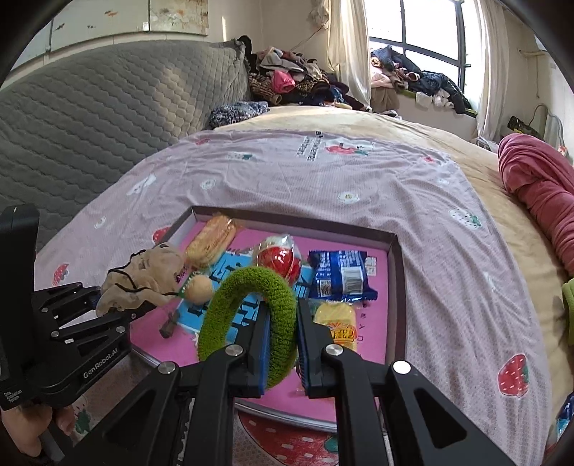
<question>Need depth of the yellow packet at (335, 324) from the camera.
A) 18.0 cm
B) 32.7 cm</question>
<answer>A)</answer>
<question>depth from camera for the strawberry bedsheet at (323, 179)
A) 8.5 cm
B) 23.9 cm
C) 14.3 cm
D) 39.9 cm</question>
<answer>D)</answer>
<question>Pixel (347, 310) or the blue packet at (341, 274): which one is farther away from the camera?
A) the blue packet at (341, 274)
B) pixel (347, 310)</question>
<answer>A)</answer>
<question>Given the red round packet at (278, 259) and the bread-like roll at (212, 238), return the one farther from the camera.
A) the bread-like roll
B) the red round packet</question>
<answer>A)</answer>
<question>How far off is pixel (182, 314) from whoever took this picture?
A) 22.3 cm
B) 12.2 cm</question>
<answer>A)</answer>
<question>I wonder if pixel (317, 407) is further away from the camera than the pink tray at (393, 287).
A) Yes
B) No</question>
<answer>B)</answer>
